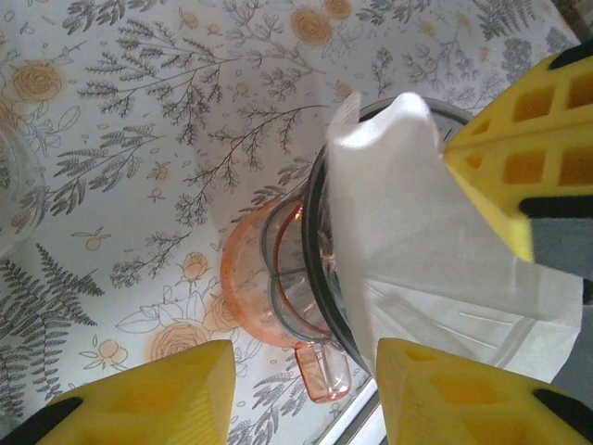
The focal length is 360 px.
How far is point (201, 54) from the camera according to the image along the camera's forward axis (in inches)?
11.15

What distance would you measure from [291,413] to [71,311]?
16.1cm

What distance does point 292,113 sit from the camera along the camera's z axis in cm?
30.1

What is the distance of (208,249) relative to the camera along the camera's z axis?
0.842 feet

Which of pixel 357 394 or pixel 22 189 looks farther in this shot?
pixel 357 394

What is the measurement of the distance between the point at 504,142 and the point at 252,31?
266 mm

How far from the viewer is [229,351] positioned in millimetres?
87

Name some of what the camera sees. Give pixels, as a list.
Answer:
- dripper (320, 222)

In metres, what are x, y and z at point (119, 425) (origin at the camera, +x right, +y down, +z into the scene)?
(-0.029, 0.033, 0.058)

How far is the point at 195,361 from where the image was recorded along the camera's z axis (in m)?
0.08

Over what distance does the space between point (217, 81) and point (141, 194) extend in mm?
108

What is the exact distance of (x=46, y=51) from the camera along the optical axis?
0.24 meters

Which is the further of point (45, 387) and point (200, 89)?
point (200, 89)

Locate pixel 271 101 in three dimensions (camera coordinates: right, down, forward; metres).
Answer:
(-0.024, -0.100, 0.296)

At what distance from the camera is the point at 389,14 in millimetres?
362

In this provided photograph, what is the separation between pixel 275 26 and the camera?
31.2 cm

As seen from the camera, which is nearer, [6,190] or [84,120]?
[6,190]

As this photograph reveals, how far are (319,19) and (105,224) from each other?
0.841 ft
